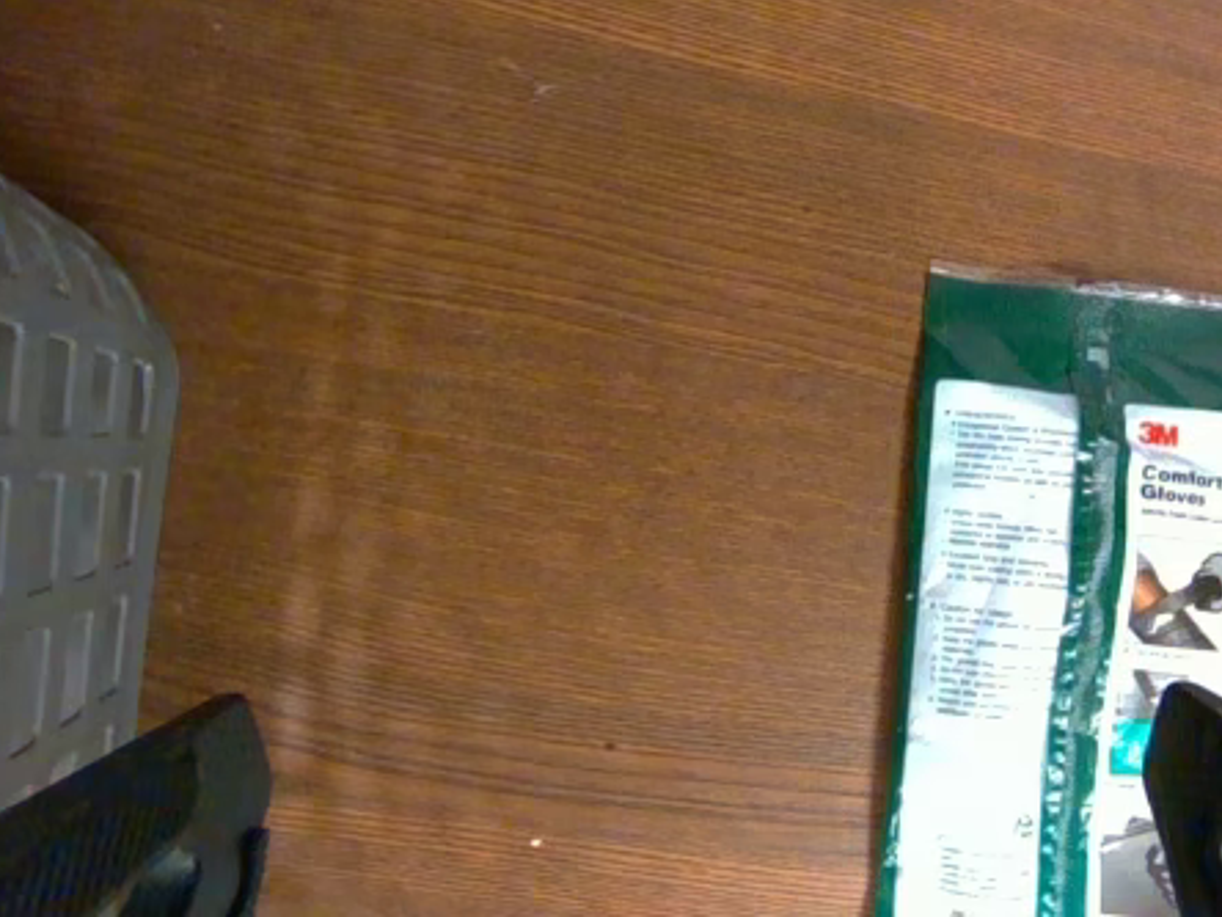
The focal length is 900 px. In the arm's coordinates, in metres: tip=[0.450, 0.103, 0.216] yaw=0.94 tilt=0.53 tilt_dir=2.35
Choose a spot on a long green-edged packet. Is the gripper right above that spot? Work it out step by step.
Long green-edged packet: pixel (1105, 384)
Spot straight below the gripper: (649, 562)
Error right in the image ≈ 0.164 m
Error up in the image ≈ 0.067 m
Image right, in the arm's axes = (cos(yaw), sin(yaw)) = (cos(0.94), sin(0.94)) = (0.590, 0.808)
Image up, in the arm's axes = (-sin(yaw), cos(yaw)) = (-0.808, 0.590)
Move = error right × image right + error up × image up = 0.164 × (0.590, 0.808) + 0.067 × (-0.808, 0.590) = (0.043, 0.172) m
Target = tip + move = (0.450, 0.103) + (0.043, 0.172) = (0.493, 0.275) m
Distance to move = √(0.043² + 0.172²) = 0.177 m
Lined up (within 0.02 m)? 0.177 ≥ 0.02, so no
